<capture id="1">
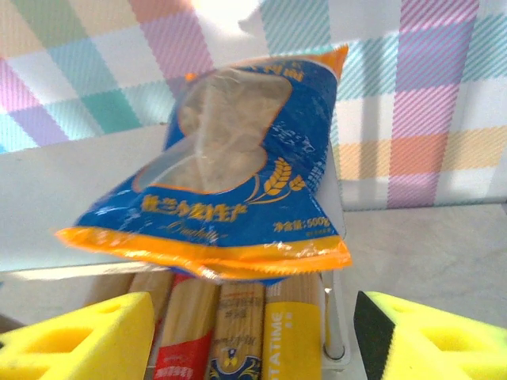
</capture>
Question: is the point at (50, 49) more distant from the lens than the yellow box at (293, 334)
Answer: Yes

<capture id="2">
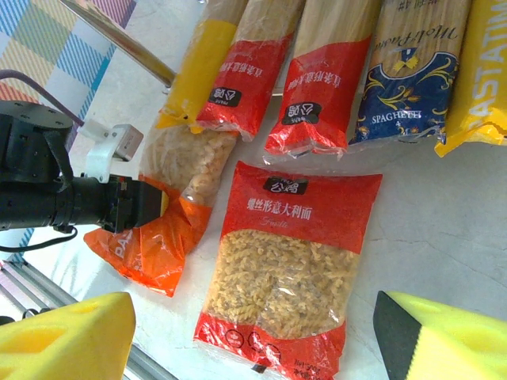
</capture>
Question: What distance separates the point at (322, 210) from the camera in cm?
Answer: Maybe 31.9 centimetres.

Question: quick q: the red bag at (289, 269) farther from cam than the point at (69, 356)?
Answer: Yes

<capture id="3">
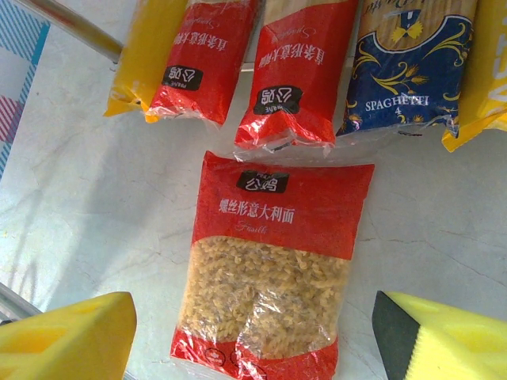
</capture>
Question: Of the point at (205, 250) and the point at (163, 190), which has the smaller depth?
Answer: The point at (205, 250), by the look of it.

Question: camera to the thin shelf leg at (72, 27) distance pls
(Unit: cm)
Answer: The camera is 32.2 centimetres from the thin shelf leg at (72, 27).

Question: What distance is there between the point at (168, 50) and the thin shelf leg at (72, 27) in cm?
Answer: Just about 10.4 centimetres.

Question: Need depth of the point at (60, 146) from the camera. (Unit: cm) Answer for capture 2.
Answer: Maybe 28.9 centimetres.

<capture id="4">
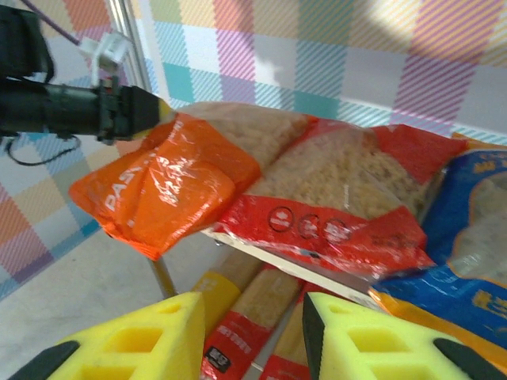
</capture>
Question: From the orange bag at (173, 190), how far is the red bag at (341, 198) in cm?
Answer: Somewhere around 14.5 centimetres.

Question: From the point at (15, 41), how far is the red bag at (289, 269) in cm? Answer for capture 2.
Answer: Around 70.0 centimetres.

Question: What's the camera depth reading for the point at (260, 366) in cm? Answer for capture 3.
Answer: Estimated at 27.4 centimetres.

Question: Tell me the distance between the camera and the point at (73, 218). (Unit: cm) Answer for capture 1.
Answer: I'd estimate 30.0 centimetres.

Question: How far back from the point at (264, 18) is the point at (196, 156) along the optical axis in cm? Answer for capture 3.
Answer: My estimate is 12.1 centimetres.

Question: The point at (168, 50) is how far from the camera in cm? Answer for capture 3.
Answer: 32.1 centimetres.

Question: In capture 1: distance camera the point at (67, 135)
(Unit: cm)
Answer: The depth is 62.4 centimetres.

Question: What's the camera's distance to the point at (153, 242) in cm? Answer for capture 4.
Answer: That's 25.4 centimetres.

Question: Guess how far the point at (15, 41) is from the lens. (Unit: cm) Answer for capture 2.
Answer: 61.6 centimetres from the camera.

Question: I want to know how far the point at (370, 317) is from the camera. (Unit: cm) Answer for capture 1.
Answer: It's roughly 8.2 centimetres from the lens.

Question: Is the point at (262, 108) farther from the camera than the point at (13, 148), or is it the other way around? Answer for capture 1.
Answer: The point at (13, 148), I'd say.

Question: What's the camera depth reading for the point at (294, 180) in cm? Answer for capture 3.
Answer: The depth is 28.7 centimetres.

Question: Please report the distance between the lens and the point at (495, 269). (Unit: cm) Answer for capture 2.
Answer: Roughly 26.7 centimetres.

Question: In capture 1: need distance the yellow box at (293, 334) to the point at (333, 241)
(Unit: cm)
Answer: About 28.5 centimetres, straight-line.

